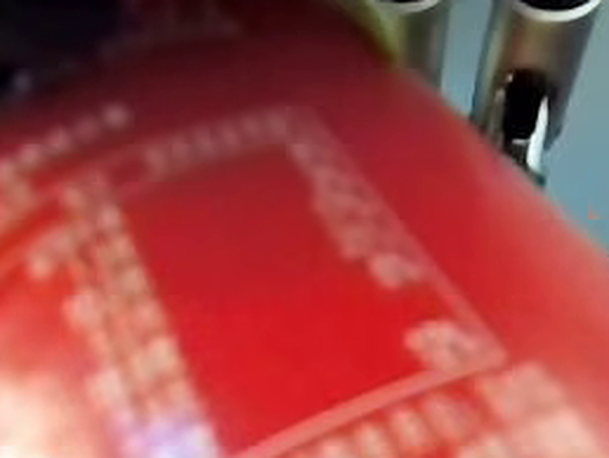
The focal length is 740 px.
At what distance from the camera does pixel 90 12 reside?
0.06 metres

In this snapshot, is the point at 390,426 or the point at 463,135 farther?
the point at 463,135

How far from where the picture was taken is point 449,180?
6.5cm

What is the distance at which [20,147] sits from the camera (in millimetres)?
67

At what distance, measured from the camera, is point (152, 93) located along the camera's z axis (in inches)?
2.73

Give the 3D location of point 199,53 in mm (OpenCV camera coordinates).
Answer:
(-10, -16, 72)

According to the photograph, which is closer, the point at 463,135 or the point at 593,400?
the point at 593,400

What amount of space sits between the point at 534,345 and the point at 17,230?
4.3 cm

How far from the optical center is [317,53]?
0.245 ft

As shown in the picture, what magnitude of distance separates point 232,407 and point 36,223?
0.081 feet

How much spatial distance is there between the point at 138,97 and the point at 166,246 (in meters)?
0.02

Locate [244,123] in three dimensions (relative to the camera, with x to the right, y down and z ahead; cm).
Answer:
(-0.5, -0.9, 6.7)

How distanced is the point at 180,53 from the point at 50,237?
0.02 m

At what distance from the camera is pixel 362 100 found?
0.07 m

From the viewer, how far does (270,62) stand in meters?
0.07

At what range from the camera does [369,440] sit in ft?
0.16

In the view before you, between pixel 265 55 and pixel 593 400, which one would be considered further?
pixel 265 55

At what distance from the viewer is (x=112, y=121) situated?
68mm

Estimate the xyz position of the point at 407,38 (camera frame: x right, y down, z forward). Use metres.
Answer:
(0.015, -0.028, 0.113)
